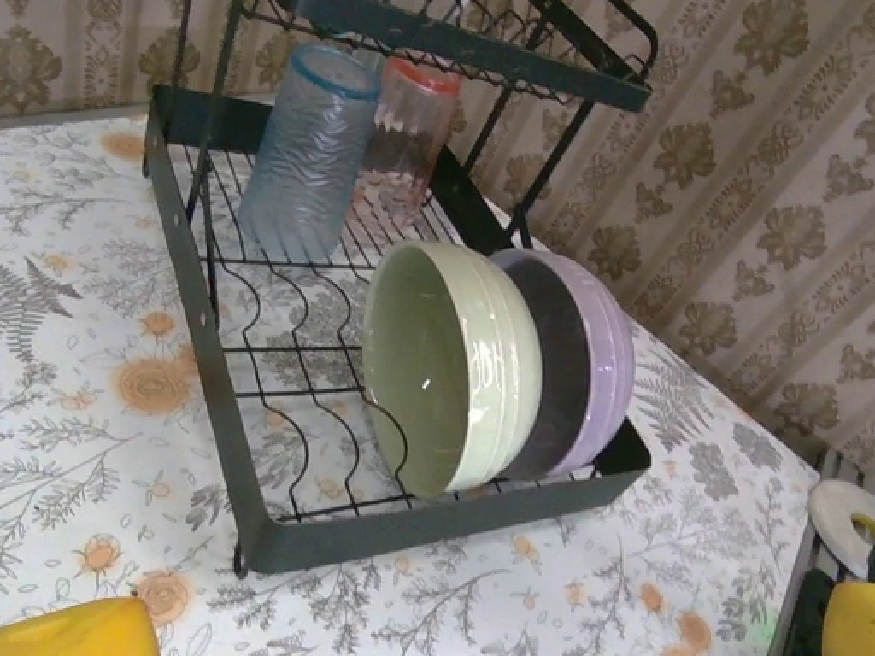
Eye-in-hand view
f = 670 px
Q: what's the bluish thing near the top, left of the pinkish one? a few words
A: a textured drinking glass
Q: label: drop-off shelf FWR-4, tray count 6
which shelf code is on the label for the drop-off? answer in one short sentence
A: the drop-off shelf code is FWR-4.
Q: Give me the fingertip distance to the pale green bowl at (x=450, y=371).
A: 13.6 inches
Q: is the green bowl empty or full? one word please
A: empty
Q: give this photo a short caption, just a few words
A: dishes drying on a rack
